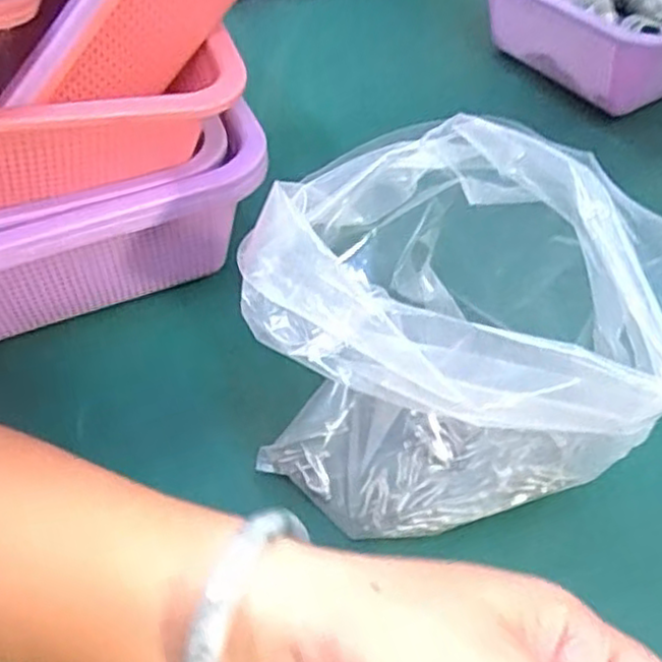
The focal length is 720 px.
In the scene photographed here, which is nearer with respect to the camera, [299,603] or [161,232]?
[299,603]

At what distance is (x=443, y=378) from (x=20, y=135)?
0.730 feet

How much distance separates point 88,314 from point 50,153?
11.2 cm

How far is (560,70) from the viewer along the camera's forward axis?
0.59 m

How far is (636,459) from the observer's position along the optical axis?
370 millimetres

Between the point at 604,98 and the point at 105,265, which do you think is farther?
the point at 604,98

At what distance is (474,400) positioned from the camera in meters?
0.23

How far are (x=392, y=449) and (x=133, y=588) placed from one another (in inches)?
6.25

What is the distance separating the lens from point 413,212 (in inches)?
12.47

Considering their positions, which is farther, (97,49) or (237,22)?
(237,22)

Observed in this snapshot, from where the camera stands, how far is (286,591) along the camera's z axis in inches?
7.62

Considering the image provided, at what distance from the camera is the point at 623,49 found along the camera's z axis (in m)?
0.53

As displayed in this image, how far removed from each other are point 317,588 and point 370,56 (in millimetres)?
571

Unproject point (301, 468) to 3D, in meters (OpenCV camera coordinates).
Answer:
(-0.015, 0.068, 0.352)

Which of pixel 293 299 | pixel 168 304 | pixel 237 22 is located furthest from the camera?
pixel 237 22

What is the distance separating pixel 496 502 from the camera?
332 mm

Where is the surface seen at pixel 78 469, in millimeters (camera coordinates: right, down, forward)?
(-94, 51, 256)

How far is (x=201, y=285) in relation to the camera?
0.45 m

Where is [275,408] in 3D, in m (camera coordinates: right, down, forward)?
(-0.031, 0.043, 0.387)

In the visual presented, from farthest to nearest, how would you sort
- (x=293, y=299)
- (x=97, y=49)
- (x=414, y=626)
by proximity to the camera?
1. (x=97, y=49)
2. (x=293, y=299)
3. (x=414, y=626)

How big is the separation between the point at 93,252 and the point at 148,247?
1.37 inches

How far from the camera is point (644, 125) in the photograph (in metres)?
0.58

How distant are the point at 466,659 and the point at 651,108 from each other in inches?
20.57
